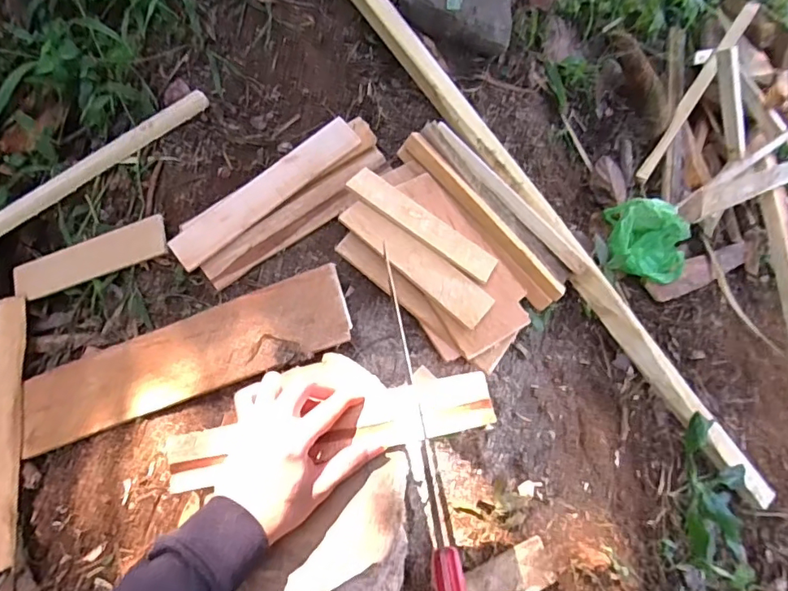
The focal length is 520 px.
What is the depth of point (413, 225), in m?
0.663
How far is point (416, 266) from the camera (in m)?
0.639
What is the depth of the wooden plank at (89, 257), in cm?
73.0
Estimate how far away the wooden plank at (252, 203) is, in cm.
69.0
